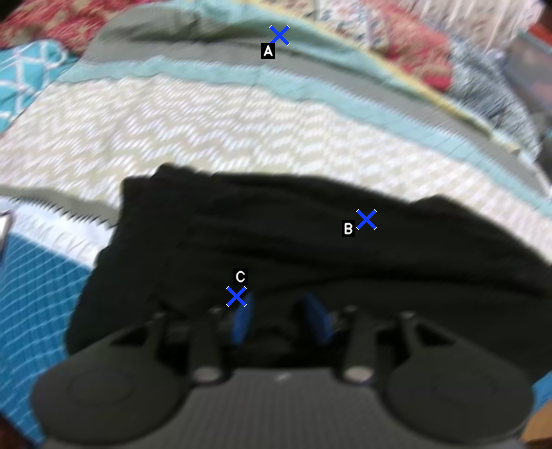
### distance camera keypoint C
Approximately 14.1 centimeters

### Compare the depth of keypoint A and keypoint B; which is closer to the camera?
Keypoint B

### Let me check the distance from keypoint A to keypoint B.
Approximately 47.2 centimeters

